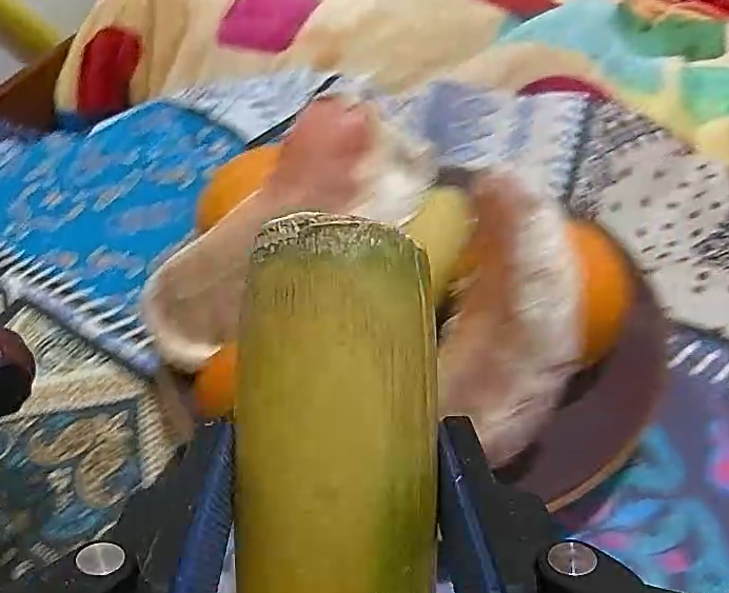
From the lens, pixel (701, 175) is about 39.0 cm away.
From the lens, pixel (139, 190) is about 33.2 cm away.
From the lens, pixel (372, 26) is about 52.3 cm away.
From the lens, pixel (685, 281) is about 26.8 cm away.
